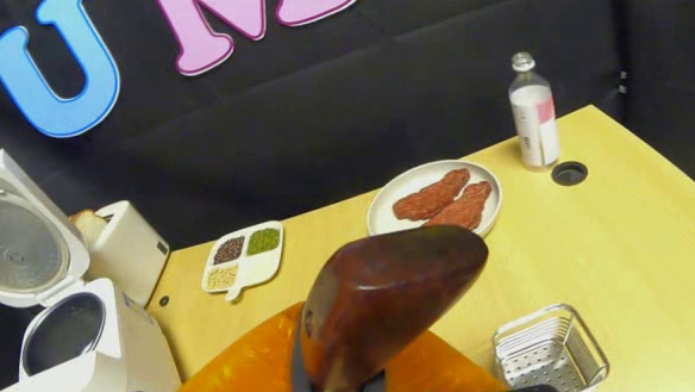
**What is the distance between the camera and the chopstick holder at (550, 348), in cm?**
~28.9cm.

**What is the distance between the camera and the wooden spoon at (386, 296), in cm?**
~6.8cm.

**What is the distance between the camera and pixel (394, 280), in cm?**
~6.8cm.

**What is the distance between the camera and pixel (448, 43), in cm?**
~62.4cm.

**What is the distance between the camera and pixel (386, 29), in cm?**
~59.6cm.

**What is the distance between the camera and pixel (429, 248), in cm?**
~7.3cm.

